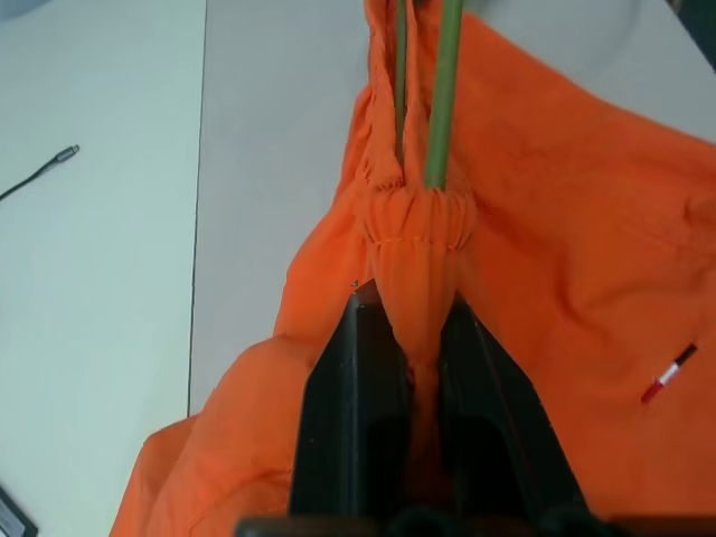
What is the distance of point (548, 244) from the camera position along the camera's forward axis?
229mm

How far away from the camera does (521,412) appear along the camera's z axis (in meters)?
0.06

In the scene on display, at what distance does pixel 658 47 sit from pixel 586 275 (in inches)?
6.80

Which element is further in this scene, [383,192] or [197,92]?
[197,92]

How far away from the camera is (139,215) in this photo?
1.284ft

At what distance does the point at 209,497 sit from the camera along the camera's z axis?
0.09 meters

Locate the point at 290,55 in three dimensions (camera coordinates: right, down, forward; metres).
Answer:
(-0.061, -0.198, 0.400)

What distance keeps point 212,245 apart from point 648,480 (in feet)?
1.00

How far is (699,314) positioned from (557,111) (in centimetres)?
12.9

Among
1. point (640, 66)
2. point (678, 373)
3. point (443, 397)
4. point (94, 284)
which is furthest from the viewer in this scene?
point (94, 284)

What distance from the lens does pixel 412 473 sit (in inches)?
2.68

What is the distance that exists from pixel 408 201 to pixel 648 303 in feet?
0.63

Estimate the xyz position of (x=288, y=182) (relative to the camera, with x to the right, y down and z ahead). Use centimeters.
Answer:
(-5.4, -6.9, 34.2)

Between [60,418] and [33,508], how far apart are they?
61 mm

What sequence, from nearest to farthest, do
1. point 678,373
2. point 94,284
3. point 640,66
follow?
point 678,373 → point 640,66 → point 94,284

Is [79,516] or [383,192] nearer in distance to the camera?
[383,192]

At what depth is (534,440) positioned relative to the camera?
0.06 metres

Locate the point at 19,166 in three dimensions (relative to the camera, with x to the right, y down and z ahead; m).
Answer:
(-0.382, -0.121, 0.496)

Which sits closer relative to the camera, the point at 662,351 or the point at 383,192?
the point at 383,192

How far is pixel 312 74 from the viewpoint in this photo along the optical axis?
379 mm

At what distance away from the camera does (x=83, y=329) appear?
1.198 ft

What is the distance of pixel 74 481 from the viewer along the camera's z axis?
312 mm

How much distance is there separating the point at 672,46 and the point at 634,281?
0.555ft
